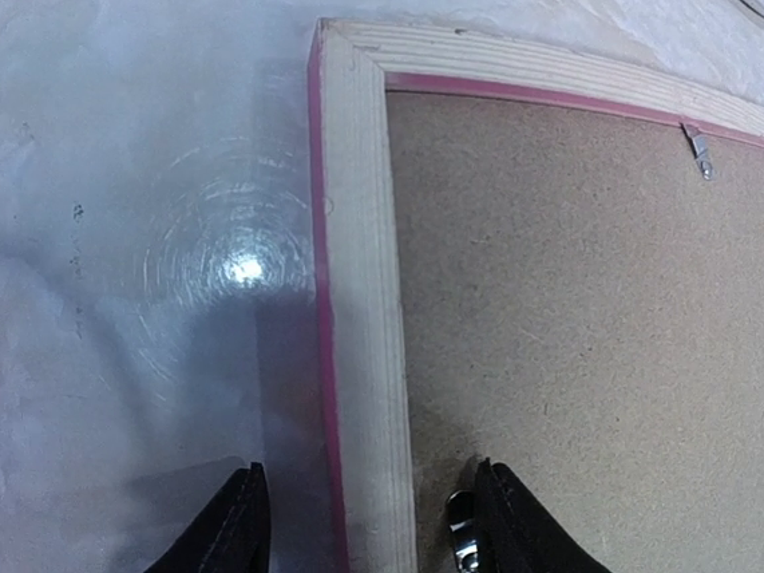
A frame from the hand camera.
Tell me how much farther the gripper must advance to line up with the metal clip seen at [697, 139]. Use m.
About 0.072 m.
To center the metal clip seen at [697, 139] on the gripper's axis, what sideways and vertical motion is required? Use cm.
It's 11.4 cm right and 6.5 cm up.
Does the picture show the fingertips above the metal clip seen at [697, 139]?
No.
